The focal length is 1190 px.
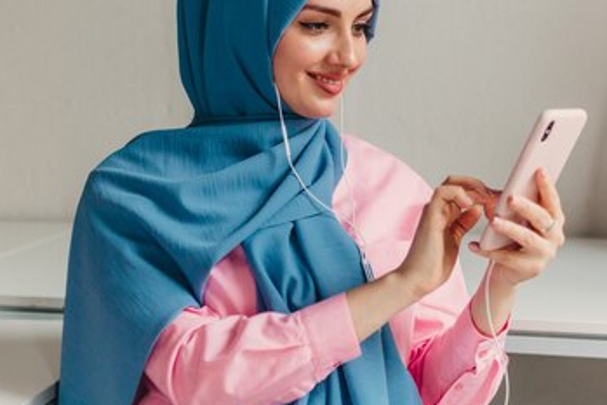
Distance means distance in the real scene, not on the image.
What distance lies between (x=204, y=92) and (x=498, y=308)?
1.57 feet

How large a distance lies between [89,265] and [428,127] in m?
1.14

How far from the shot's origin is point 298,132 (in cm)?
157

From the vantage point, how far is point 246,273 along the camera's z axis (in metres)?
1.51

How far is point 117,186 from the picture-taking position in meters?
1.52

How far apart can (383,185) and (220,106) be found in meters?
0.25

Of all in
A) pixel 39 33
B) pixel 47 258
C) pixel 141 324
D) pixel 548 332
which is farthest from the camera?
pixel 39 33

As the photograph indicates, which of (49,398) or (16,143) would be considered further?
(16,143)

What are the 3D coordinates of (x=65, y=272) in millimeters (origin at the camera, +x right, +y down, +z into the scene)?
(-422, 123, 2109)

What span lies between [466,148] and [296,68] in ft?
3.37

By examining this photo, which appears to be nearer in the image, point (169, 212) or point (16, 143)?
point (169, 212)

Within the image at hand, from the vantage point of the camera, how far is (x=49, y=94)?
2.65 m

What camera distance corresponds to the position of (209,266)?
1.45 m

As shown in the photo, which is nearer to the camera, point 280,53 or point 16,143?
point 280,53

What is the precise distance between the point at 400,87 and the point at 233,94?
3.23 feet

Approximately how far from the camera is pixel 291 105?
1537mm

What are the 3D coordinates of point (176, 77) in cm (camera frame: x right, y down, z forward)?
(-28, -27, 258)

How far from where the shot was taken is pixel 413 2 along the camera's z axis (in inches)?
96.2

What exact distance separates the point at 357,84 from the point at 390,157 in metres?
0.81

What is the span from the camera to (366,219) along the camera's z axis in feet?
5.22

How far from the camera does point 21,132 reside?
106 inches

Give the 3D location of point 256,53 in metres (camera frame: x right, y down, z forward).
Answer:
(-0.06, -0.19, 1.49)

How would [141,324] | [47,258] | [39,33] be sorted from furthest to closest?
[39,33]
[47,258]
[141,324]
